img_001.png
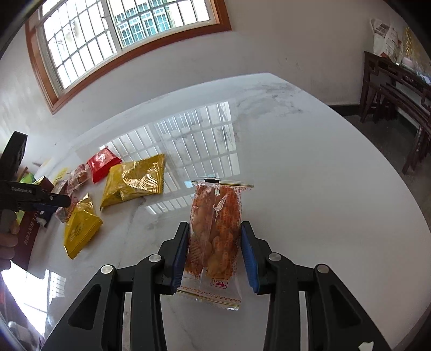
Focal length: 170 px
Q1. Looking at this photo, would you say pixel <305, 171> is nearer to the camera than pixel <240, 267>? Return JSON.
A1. {"value": false}

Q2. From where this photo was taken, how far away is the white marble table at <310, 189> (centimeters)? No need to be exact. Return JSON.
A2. {"value_cm": 14}

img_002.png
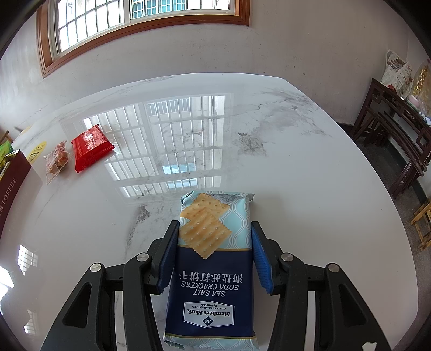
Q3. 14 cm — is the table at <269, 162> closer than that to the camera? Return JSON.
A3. {"value": false}

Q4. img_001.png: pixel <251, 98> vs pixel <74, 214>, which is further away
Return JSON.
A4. {"value": "pixel <251, 98>"}

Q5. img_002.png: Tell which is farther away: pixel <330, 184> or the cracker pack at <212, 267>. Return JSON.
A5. {"value": "pixel <330, 184>"}

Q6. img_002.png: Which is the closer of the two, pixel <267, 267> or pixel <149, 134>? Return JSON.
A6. {"value": "pixel <267, 267>"}

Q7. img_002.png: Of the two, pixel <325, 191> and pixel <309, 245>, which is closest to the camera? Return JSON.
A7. {"value": "pixel <309, 245>"}

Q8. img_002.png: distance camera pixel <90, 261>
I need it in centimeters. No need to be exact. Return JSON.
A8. {"value_cm": 10}

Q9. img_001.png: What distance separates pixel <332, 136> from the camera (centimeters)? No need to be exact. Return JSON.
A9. {"value_cm": 18}

